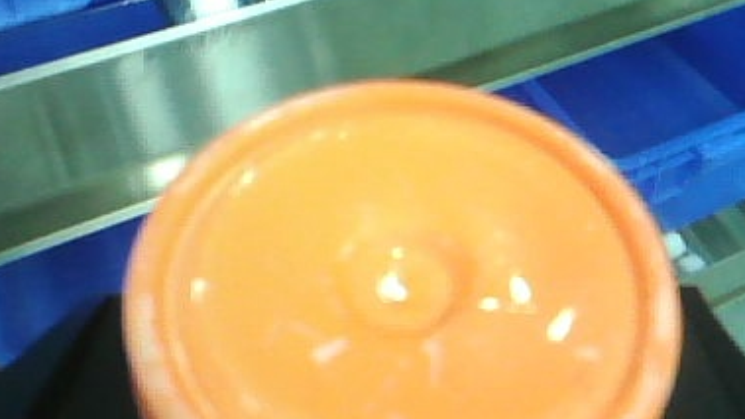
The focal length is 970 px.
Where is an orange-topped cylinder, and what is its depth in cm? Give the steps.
Location: (401, 301)
Edge pixels: (126, 336), (679, 336)
Span in the image = 679 - 126 = 553 px
True span ~ 5.1 cm
Distance from the camera = focal length * true span / span in the image = 970 * 5.1 / 553 = 8.9 cm
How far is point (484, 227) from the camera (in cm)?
9.7
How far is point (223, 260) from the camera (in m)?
0.094
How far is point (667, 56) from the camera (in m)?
1.081
